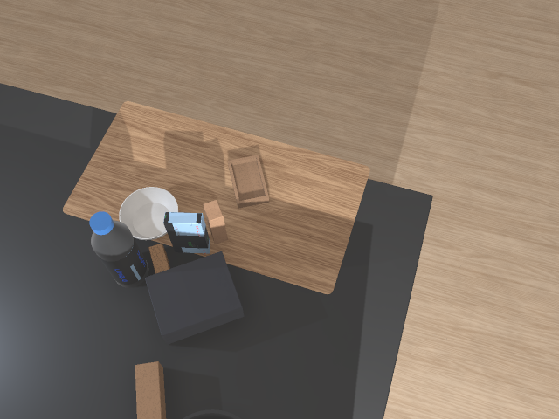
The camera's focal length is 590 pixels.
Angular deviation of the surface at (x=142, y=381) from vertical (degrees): 90°
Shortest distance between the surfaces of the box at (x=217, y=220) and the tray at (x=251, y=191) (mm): 39 mm
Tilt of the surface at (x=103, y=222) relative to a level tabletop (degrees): 0°
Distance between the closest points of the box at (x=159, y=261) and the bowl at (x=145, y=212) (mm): 15 mm
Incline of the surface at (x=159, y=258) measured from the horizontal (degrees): 0°
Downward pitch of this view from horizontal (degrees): 62°
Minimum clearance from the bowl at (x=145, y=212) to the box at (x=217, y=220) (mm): 50 mm
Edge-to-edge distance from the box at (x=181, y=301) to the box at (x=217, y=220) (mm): 36 mm
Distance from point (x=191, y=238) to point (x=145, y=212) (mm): 131 mm
